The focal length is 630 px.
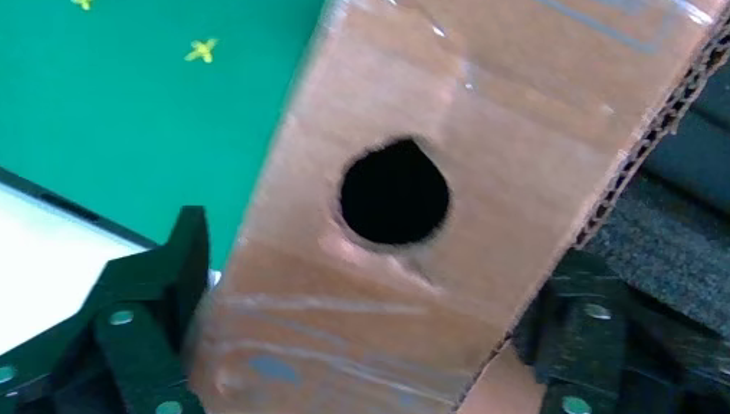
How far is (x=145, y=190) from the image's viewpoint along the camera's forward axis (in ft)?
1.26

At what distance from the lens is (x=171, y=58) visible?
34.6 cm

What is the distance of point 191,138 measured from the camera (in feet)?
1.21

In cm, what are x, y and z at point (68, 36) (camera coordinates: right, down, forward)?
(-17.0, -9.8, 34.5)

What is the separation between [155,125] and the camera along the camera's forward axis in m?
0.36

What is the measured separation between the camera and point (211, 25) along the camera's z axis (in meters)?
0.34

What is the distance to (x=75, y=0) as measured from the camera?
33.5 centimetres

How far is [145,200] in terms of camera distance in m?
0.39

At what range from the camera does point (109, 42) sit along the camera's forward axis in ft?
1.13

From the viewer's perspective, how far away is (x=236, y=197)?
38.1cm

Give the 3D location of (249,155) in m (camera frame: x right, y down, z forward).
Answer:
(-0.069, -0.030, 0.369)

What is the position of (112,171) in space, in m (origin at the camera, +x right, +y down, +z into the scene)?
(-0.159, -0.022, 0.381)
